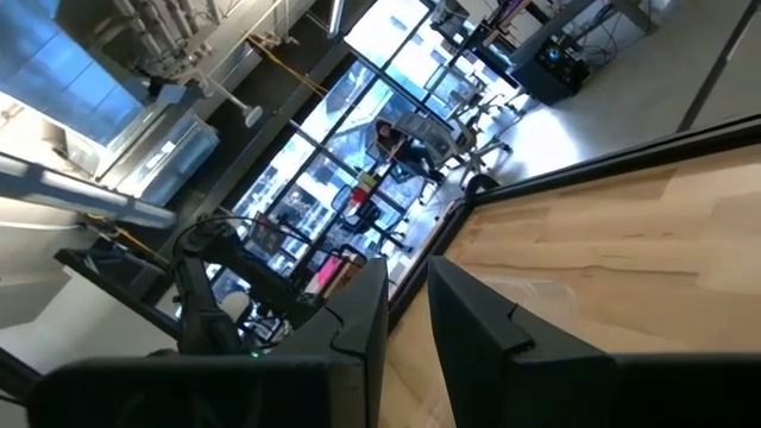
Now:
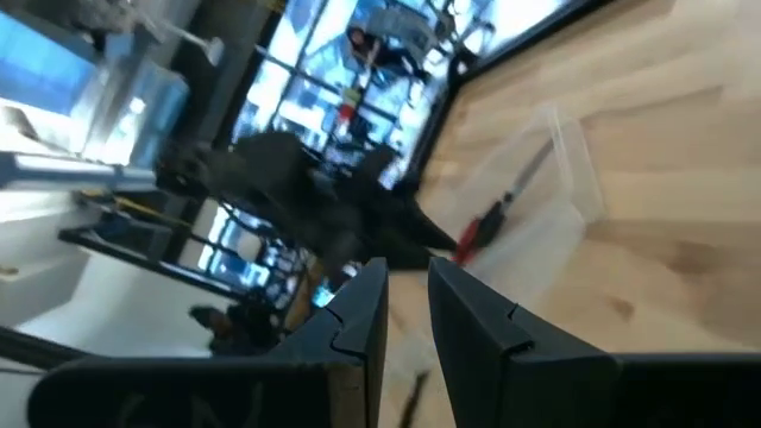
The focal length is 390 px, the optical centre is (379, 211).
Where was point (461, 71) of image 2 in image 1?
[479, 192]
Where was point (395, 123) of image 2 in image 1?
[403, 215]
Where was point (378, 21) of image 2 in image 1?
[406, 121]
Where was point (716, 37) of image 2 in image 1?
[694, 231]
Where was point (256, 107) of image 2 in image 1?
[275, 171]
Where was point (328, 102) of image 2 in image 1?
[344, 182]
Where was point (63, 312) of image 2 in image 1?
[19, 332]
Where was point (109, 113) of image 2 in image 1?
[140, 149]
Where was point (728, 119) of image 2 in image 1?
[699, 302]
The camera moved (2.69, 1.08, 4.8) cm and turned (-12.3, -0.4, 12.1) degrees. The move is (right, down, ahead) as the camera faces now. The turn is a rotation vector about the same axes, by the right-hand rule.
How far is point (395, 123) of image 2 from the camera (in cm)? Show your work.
Match in image 1: (403, 215)
Lens distortion: small
Without the rotation = (403, 215) rotated by (12.3, 0.4, -12.1) degrees = (398, 125)
Parallax in x = 398 - 395 = 3 px, too small to triangulate
Depth ≈ 392.3 cm
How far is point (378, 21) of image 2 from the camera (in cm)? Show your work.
Match in image 1: (406, 121)
Lens distortion: small
Without the rotation = (406, 121) rotated by (12.3, 0.4, -12.1) degrees = (381, 23)
Parallax in x = 381 - 378 = 3 px, too small to triangulate
Depth ≈ 346.4 cm
